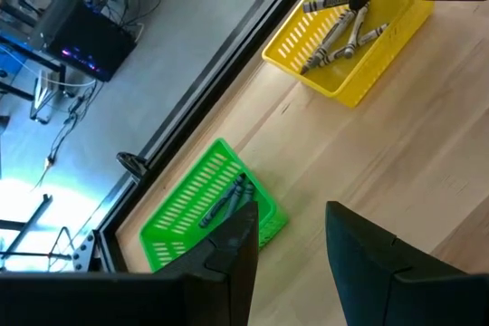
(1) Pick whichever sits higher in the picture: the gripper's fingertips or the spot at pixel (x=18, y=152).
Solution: the spot at pixel (x=18, y=152)
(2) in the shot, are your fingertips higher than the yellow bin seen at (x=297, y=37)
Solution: no
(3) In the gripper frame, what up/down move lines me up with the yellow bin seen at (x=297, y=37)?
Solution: up 7.8 cm
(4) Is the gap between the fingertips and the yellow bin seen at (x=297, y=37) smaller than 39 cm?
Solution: yes
